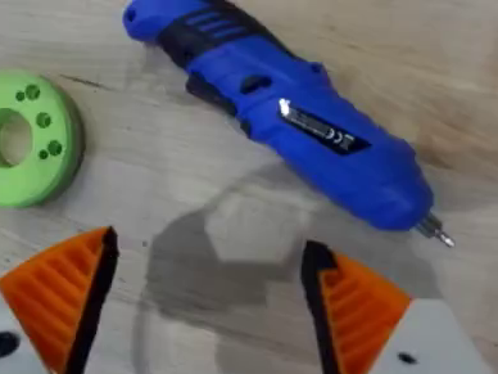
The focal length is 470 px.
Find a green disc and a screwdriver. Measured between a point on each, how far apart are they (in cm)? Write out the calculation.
Green disc: pixel (7, 91), depth ~ 29.9 cm
Screwdriver: pixel (268, 88), depth ~ 25.3 cm
Gap across the image ~ 16.0 cm
Depth gap = 29.9 - 25.3 = 4.6 cm
Straight-line distance = sqrt(gap across the image**2 + depth gap**2) = sqrt(16.0**2 + 4.6**2) = 16.6 cm
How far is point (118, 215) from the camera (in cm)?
31.1
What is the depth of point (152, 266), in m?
0.309
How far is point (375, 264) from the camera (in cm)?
28.7
